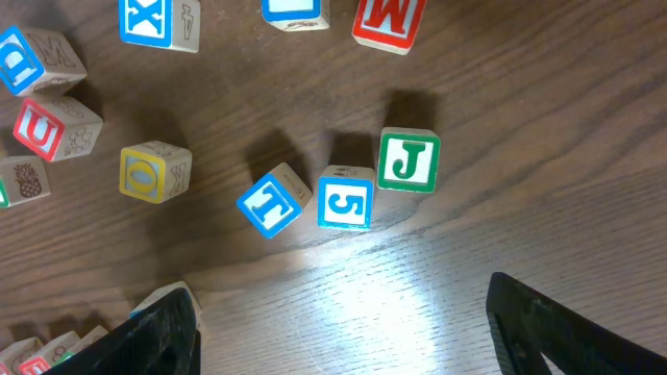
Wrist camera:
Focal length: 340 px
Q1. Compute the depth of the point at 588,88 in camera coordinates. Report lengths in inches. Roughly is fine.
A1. 7 inches, roughly.

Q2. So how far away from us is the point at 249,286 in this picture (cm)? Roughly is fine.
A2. It's roughly 25 centimeters from the lens.

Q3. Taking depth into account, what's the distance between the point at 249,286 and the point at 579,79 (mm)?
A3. The distance is about 245 millimeters.

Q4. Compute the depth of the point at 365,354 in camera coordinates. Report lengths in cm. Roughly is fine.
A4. I'd say 25 centimeters.

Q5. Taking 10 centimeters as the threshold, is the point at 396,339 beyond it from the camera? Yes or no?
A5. yes

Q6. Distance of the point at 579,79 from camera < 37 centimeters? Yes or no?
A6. yes

